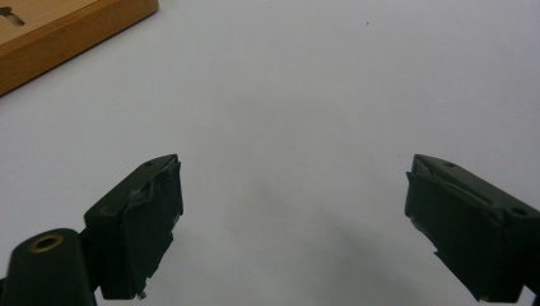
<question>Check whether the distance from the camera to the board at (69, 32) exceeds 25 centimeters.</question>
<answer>nope</answer>
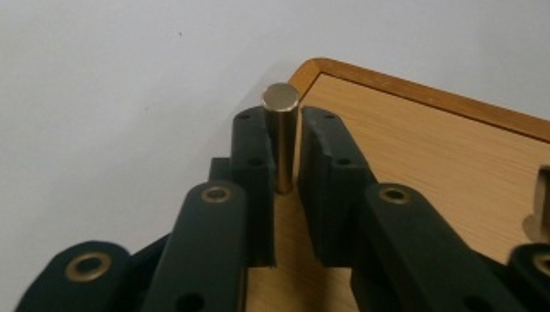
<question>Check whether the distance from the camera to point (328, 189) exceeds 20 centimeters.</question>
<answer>nope</answer>
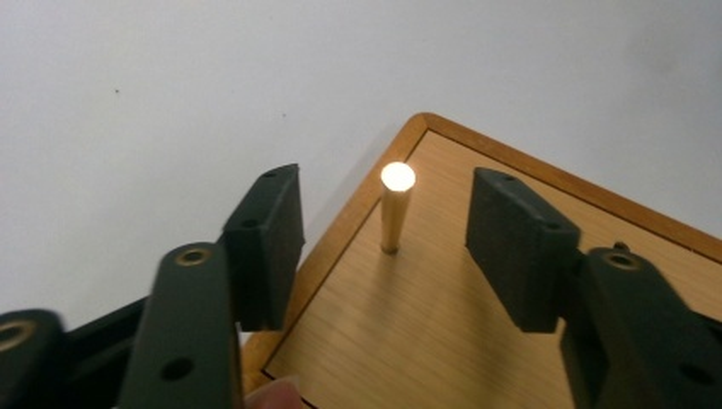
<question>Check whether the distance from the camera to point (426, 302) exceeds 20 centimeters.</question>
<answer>nope</answer>
